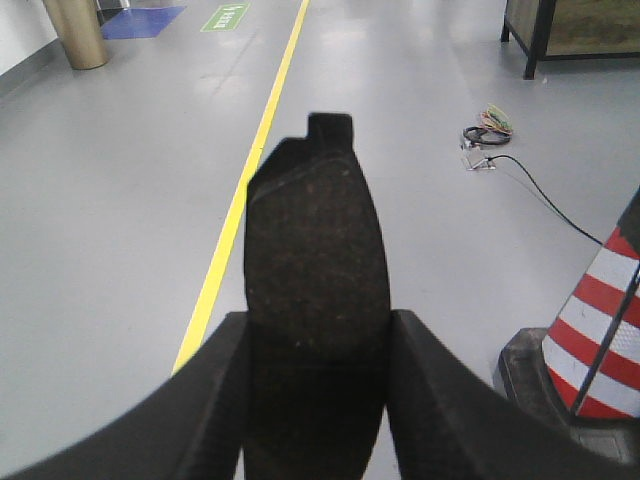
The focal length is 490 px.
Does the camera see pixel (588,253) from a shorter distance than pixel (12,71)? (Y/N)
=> Y
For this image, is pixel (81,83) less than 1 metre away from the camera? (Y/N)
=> N
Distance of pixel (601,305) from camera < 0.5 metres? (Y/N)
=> N
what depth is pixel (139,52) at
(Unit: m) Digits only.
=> 3.47
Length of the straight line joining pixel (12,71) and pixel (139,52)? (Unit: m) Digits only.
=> 0.80
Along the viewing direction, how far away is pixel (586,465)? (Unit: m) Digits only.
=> 0.07
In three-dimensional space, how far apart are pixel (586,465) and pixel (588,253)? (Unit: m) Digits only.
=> 1.72
